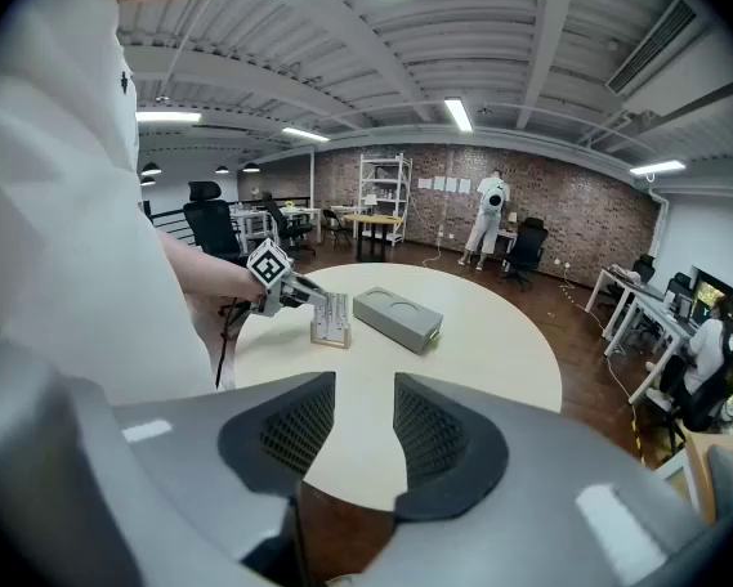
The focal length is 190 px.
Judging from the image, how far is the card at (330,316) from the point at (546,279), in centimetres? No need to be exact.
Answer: 437 cm.
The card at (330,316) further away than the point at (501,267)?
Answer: No.
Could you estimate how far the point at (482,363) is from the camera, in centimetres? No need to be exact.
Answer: 45 cm.
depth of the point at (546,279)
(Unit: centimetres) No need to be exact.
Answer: 298 cm.
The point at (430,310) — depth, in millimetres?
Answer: 536 mm.
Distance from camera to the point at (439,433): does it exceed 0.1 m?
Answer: No.
